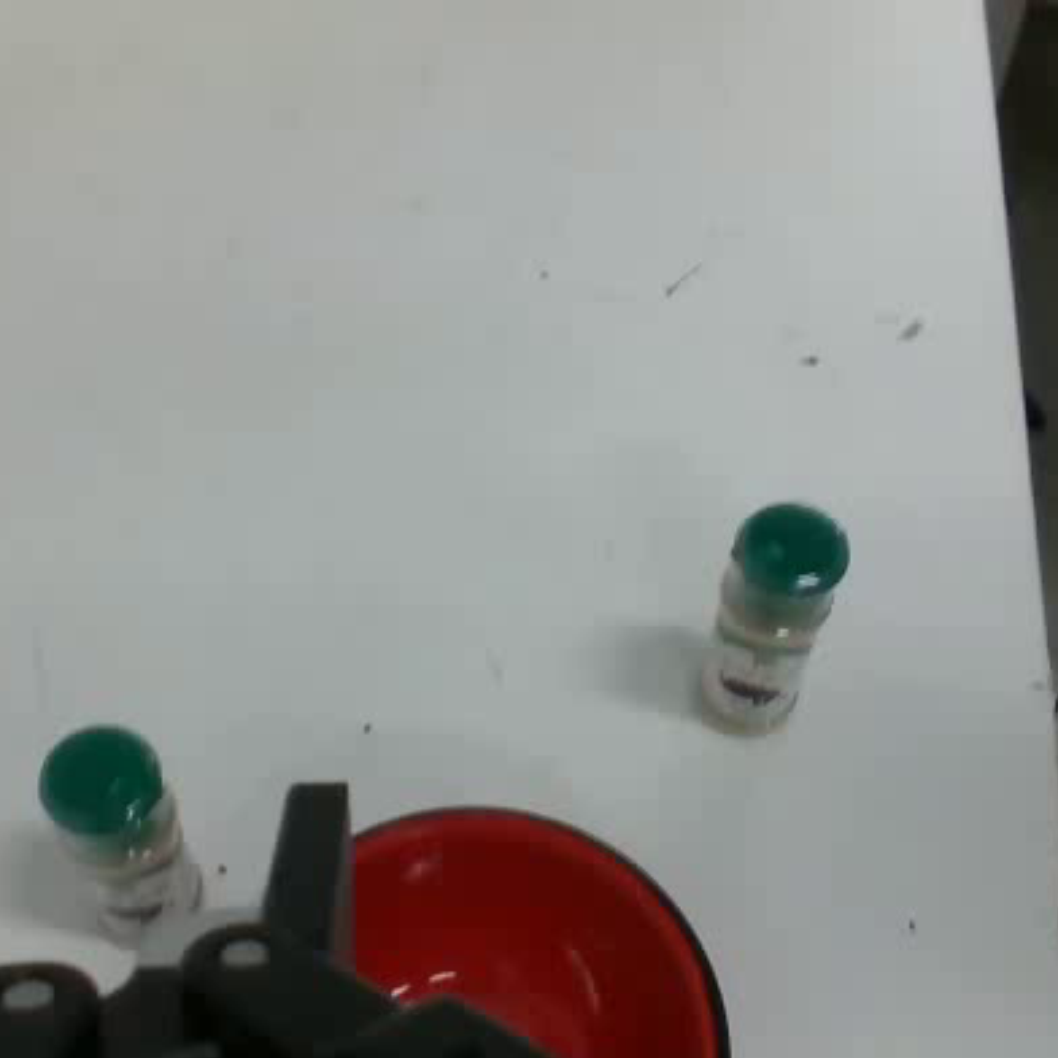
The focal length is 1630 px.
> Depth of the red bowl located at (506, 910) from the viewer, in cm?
54.7 cm.
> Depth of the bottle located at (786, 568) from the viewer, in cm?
52.7 cm.
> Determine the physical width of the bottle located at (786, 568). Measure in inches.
1.3 in.
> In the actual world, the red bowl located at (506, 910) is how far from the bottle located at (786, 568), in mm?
147 mm.
